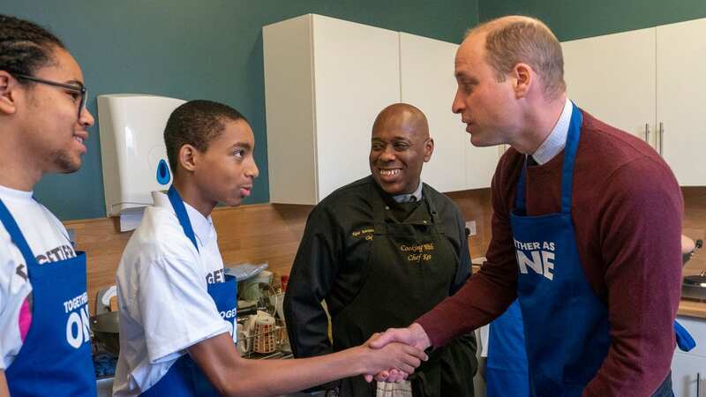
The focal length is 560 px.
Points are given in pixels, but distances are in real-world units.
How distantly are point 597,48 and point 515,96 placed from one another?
1.98 meters

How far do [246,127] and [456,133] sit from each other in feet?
6.17

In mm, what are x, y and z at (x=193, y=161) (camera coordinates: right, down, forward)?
(-371, -85, 1305)

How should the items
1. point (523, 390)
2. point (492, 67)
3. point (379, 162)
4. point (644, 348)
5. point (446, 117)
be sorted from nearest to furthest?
point (644, 348) → point (492, 67) → point (379, 162) → point (523, 390) → point (446, 117)

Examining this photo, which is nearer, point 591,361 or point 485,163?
point 591,361

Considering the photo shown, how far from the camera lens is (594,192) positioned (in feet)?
3.48

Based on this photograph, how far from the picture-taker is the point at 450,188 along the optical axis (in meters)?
3.02

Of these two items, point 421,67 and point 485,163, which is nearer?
point 421,67

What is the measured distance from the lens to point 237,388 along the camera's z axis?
1.19m

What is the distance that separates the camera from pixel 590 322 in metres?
1.12

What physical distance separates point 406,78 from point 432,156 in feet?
1.41

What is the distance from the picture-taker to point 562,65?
1.18 metres

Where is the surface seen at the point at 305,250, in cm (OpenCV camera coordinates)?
(-15, 16, 174)

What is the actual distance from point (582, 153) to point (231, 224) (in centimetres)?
167

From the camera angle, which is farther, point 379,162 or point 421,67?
point 421,67

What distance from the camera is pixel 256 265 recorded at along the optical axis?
249 centimetres

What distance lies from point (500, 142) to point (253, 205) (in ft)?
5.03

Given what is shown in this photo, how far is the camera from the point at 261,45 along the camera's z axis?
8.46ft

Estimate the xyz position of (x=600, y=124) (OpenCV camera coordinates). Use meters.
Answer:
(0.51, -0.15, 1.15)

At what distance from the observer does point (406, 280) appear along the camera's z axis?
5.76ft

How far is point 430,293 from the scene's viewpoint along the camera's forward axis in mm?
1780

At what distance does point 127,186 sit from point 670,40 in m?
2.45

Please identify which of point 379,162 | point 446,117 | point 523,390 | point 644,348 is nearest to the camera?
point 644,348
